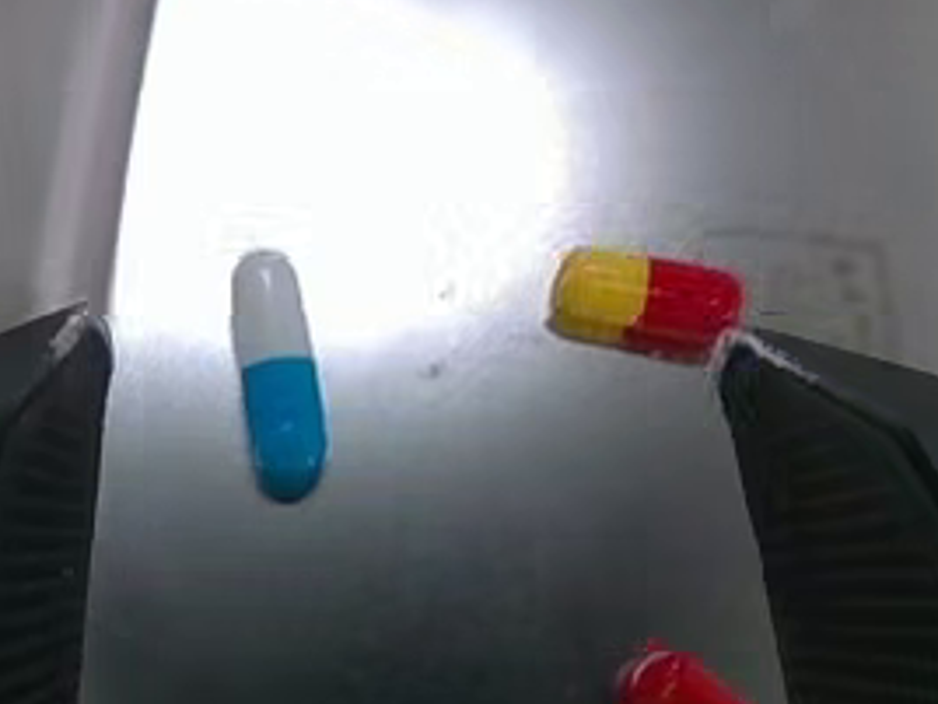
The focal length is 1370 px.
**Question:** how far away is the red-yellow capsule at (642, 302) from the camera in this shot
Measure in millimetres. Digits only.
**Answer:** 142

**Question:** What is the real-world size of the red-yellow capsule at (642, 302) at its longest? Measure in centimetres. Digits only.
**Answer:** 2.0

